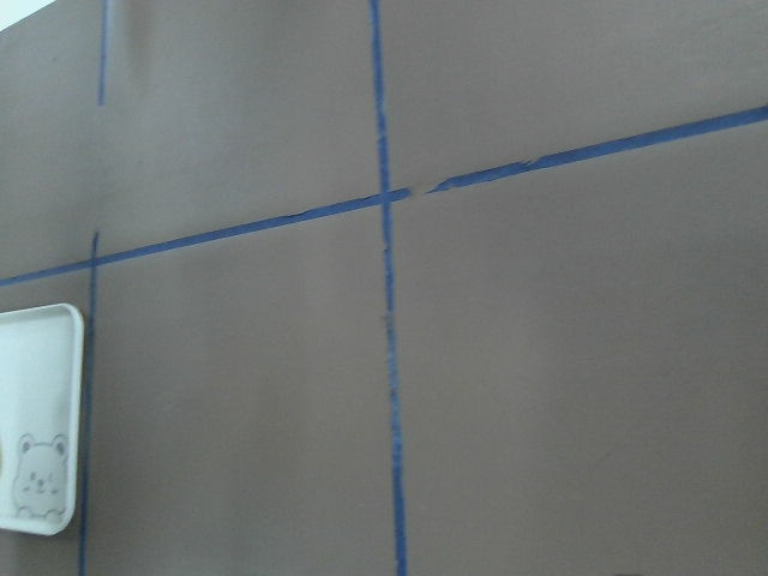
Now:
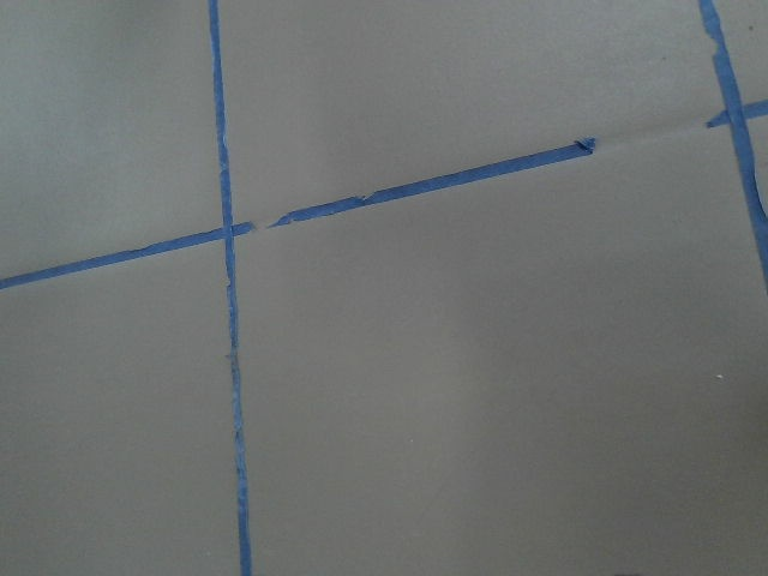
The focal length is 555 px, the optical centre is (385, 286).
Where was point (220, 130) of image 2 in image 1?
[378, 98]
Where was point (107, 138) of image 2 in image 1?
[265, 109]
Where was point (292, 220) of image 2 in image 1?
[450, 186]
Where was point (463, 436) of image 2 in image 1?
[635, 405]
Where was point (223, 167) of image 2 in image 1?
[381, 134]
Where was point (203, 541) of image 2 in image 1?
[357, 493]
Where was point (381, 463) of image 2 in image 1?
[543, 429]
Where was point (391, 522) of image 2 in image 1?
[553, 487]
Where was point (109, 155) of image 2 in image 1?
[268, 125]
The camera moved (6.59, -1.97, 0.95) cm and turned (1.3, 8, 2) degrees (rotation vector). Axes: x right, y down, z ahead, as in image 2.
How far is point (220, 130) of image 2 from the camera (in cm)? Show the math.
In image 1: (378, 98)
Lens distortion: small
Corrected for the turn = (378, 98) rotated by (-1.3, -8, -2) degrees = (294, 111)
Disparity in x = 294 - 220 = 74 px
Pixels from centre = 294 - 385 = -91 px
Depth = (focal length * move right - pixels from centre * move ahead) / disparity = (555 * 6.59 - (-91) * 0.95) / 74 = (3657.45 - (-86.45)) / 74 = 3743.9 / 74 = 50.6 cm
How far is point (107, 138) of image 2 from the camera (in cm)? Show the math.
In image 1: (265, 109)
Lens distortion: small
Corrected for the turn = (265, 109) rotated by (-1.3, -8, -2) degrees = (176, 121)
Disparity in x = 176 - 107 = 69 px
Pixels from centre = 176 - 385 = -209 px
Depth = (focal length * move right - pixels from centre * move ahead) / disparity = (555 * 6.59 - (-209) * 0.95) / 69 = (3657.45 - (-198.55)) / 69 = 3856 / 69 = 55.9 cm
